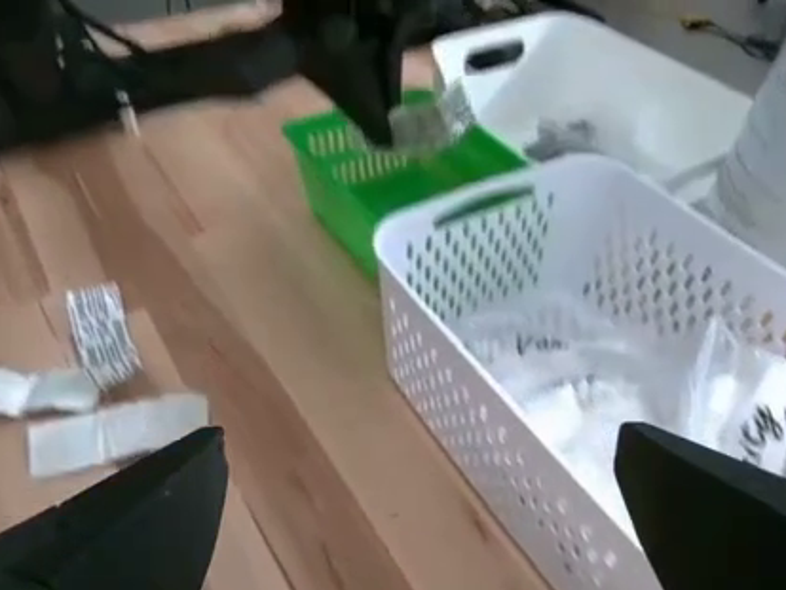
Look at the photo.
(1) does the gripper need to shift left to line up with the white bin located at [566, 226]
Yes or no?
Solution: no
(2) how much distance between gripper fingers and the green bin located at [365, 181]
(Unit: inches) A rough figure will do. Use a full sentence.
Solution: The green bin located at [365, 181] sits 14 inches from the gripper's fingertips.
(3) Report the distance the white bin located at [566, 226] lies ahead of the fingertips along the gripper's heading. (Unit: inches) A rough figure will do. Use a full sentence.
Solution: Projected onto the approach axis, the distance from the fingertips to the white bin located at [566, 226] comes to 10 inches.
